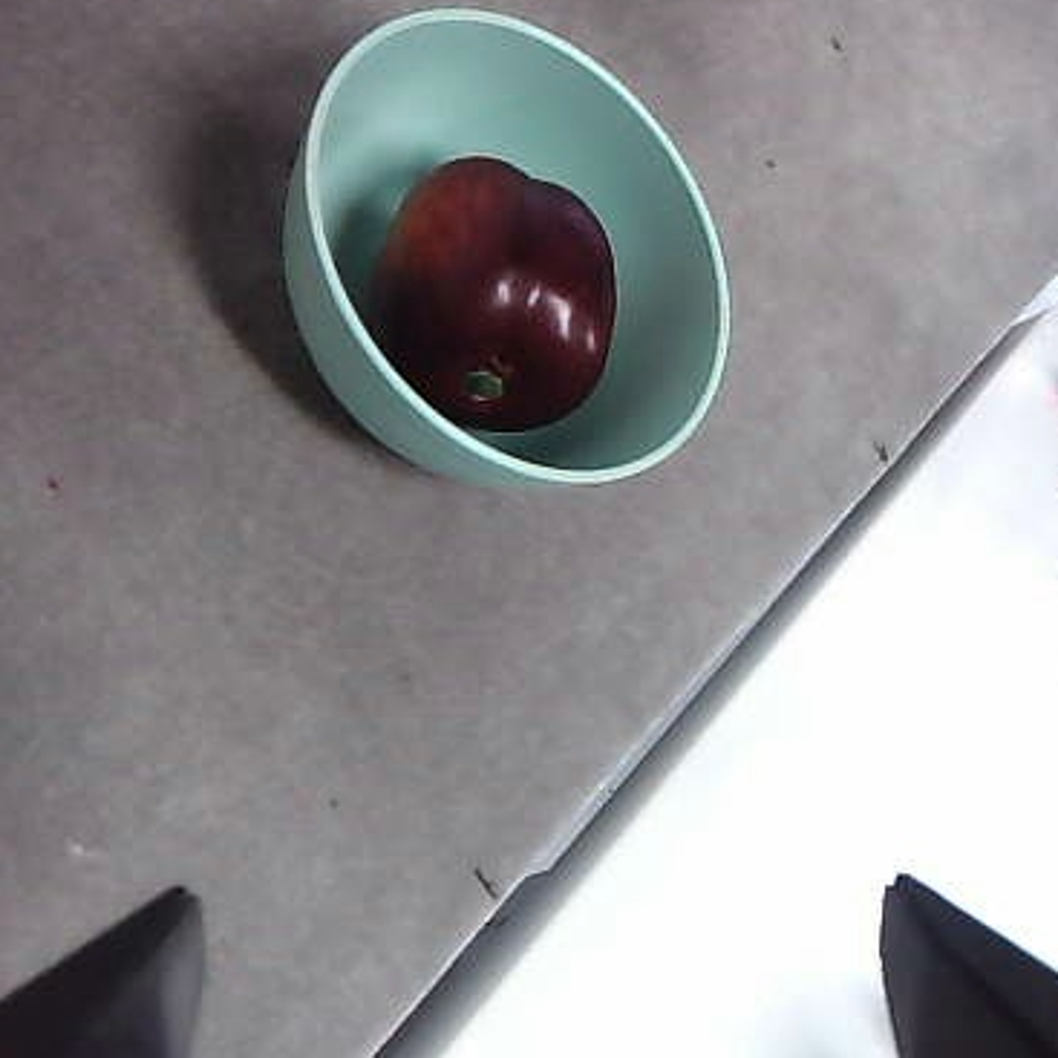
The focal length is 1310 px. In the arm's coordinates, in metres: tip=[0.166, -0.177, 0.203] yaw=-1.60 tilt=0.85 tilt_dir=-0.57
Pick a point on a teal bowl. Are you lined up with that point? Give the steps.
Teal bowl: pixel (445, 85)
Where the gripper would land if lowered vertically: (106, 1011)
Error right in the picture ≈ 0.051 m
Error up in the picture ≈ 0.229 m
Picture right, in the arm's axes = (cos(yaw), sin(yaw)) = (cos(-1.60), sin(-1.60)) = (-0.029, -1.000)
Picture up, in the arm's axes = (-sin(yaw), cos(yaw)) = (1.000, -0.029)
Move = error right × picture right + error up × picture up = 0.051 × (-0.029, -1.000) + 0.229 × (1.000, -0.029) = (0.228, -0.058) m
Goal = tip + move = (0.166, -0.177) + (0.228, -0.058) = (0.394, -0.235) m
Distance to move = √(0.228² + (-0.058)²) = 0.235 m
Lined up (within 0.02 m)? 0.235 ≥ 0.02, so no
